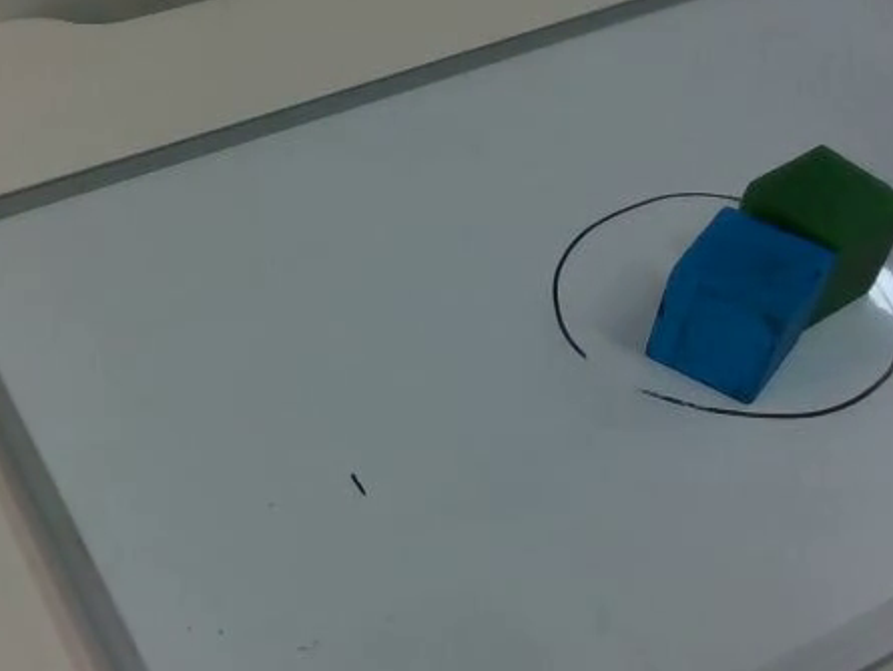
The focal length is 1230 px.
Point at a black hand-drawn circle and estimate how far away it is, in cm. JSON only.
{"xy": [562, 324], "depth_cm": 54.3}
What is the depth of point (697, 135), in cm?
63.1
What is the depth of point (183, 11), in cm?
71.9
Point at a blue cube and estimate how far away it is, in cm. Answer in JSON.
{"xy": [741, 298], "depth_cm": 48.1}
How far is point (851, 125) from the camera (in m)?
0.636
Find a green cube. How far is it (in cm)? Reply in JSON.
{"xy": [815, 197], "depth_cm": 51.3}
